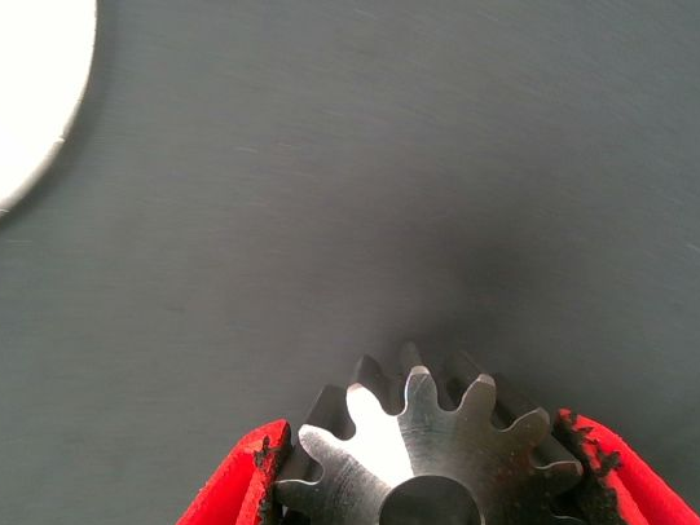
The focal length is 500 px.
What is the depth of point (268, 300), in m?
0.156
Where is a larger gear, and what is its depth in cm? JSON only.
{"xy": [432, 504], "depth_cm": 8.0}
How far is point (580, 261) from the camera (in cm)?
15.6
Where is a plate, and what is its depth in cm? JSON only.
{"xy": [12, 104], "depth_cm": 12.9}
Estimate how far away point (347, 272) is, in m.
0.155
